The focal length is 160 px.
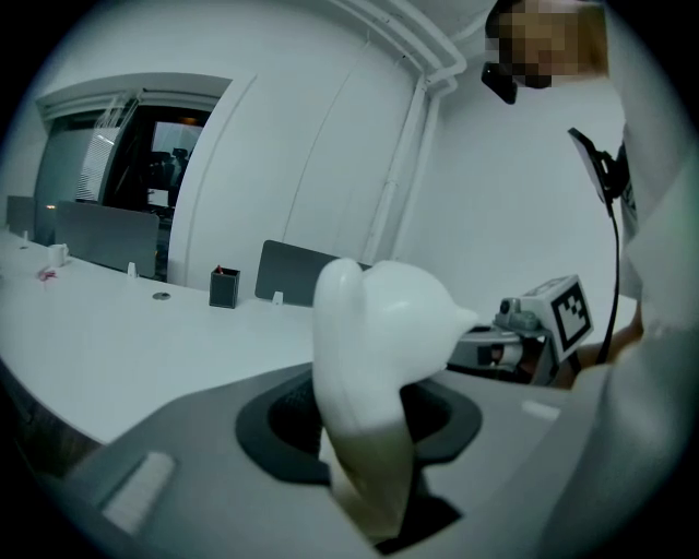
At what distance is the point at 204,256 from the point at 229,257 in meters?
0.121

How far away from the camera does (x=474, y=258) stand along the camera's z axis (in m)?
0.750

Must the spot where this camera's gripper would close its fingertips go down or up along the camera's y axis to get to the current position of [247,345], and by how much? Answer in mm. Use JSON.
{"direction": "down", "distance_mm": 111}

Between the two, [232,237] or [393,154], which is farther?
[393,154]

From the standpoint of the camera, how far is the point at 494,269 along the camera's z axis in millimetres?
667

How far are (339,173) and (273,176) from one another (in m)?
0.342

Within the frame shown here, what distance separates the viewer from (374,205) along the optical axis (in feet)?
3.114

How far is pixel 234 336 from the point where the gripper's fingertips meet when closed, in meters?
0.413

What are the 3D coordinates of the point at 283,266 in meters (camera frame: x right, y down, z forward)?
(-0.257, -0.047, 0.595)

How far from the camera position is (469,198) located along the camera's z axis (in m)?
0.785

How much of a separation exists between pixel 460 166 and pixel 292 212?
42.35 inches

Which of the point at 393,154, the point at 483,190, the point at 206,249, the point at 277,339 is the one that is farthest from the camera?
the point at 393,154

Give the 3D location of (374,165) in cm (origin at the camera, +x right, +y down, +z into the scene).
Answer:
(13.5, -68.5, 86.8)

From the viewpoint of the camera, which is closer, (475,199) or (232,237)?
(232,237)

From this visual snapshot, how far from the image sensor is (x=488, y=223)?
0.698 meters

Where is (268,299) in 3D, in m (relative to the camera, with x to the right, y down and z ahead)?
(-0.335, 0.082, 0.618)

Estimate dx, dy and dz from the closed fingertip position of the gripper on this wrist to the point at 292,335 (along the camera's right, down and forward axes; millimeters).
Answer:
(-186, 116, 355)

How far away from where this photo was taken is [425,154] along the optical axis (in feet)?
3.046

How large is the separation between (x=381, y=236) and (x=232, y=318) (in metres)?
0.829

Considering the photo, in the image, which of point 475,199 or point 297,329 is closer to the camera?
point 297,329

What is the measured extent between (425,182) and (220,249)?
130.1 cm

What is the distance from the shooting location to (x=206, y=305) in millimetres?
432

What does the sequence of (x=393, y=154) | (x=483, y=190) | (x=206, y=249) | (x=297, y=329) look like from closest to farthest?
(x=297, y=329) → (x=206, y=249) → (x=483, y=190) → (x=393, y=154)

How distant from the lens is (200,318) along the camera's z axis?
1.189 ft

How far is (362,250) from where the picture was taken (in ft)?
3.301

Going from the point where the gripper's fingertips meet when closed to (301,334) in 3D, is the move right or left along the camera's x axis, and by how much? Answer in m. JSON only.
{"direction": "left", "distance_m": 0.162}

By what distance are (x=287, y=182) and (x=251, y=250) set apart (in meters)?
0.373
